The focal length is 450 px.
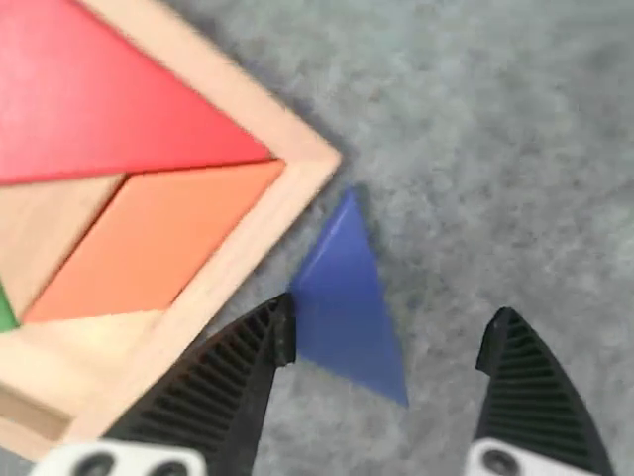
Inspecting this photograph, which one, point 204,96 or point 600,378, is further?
point 600,378

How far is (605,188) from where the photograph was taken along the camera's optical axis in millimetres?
139

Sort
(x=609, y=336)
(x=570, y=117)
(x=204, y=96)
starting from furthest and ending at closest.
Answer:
(x=609, y=336)
(x=570, y=117)
(x=204, y=96)

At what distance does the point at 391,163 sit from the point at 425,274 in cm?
3.7

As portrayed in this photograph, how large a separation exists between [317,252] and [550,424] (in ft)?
0.227

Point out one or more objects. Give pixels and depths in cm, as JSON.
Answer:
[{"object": "dark blue triangle", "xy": [342, 298], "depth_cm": 13.3}]

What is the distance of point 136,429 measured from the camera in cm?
8.0

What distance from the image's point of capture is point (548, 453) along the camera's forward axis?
0.076 m

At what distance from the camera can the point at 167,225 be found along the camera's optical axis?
0.388 feet

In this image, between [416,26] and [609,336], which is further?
[609,336]

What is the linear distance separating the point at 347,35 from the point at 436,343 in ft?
0.325

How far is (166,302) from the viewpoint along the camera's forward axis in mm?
126

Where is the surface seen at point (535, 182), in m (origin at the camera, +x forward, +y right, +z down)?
(0.134, 0.066, -0.015)

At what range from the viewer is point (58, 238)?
0.119m

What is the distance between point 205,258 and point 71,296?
0.037m

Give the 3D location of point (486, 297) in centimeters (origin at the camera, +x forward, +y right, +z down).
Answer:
(14.6, 5.7, 2.1)

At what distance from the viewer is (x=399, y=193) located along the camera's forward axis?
0.429 ft

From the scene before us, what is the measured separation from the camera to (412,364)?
151 mm
